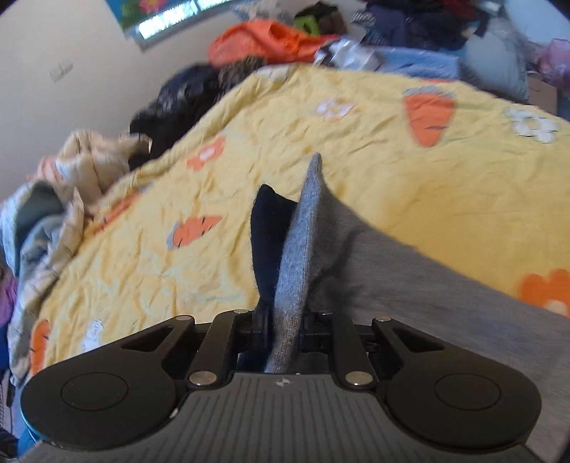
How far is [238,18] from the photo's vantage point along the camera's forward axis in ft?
5.247

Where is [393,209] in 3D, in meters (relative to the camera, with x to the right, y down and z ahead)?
(0.125, -0.032, 0.276)

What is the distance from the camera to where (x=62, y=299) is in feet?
1.330

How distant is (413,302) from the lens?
0.176 meters

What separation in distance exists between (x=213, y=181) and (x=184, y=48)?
1.912m

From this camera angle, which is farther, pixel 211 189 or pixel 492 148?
pixel 211 189

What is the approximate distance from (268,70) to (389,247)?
1.841 ft

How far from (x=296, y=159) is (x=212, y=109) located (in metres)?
0.342

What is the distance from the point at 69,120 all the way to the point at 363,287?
7.206ft

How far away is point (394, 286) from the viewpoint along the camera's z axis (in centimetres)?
19.2

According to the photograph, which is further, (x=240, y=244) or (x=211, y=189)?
(x=211, y=189)

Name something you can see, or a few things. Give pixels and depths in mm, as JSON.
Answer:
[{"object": "beige crumpled cloth", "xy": [89, 160], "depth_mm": 600}, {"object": "yellow bedspread", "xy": [356, 142], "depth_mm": 358}, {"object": "small grey knit garment", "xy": [392, 264], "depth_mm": 215}]

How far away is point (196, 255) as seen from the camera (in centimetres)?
33.6

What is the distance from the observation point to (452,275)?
181mm

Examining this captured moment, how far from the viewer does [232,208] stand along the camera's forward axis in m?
0.368

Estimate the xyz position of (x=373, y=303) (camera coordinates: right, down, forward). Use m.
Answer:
(0.070, 0.049, 0.189)

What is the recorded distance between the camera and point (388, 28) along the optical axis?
0.945 m

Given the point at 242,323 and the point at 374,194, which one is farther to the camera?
the point at 374,194
